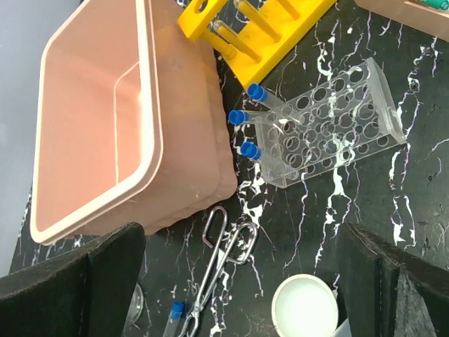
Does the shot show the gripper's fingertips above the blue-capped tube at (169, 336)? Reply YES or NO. YES
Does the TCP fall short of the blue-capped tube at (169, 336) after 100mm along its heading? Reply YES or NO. NO
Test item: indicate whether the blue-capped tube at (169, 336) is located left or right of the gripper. Left
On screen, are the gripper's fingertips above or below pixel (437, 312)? Above
